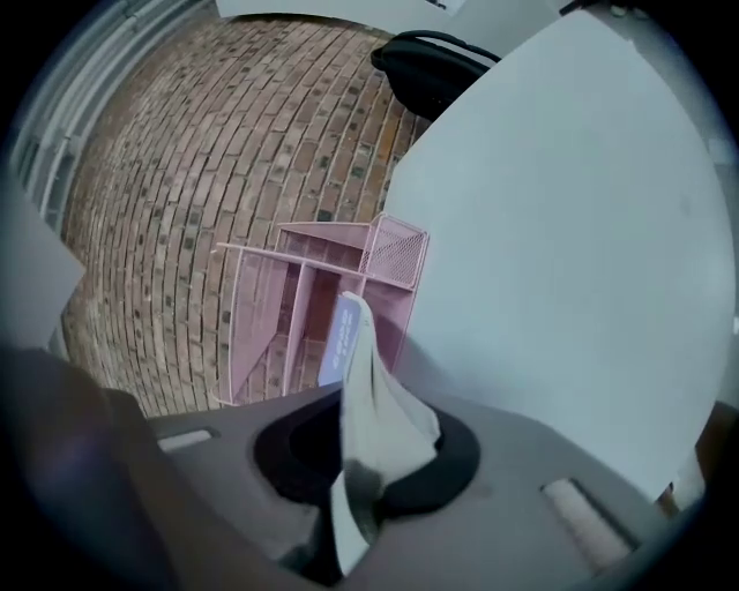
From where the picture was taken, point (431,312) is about 21 centimeters away.
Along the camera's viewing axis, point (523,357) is 10 centimeters out.
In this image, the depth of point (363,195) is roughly 50 centimeters.
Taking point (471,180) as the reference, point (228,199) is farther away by 22 centimeters.
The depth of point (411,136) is 50 centimeters.
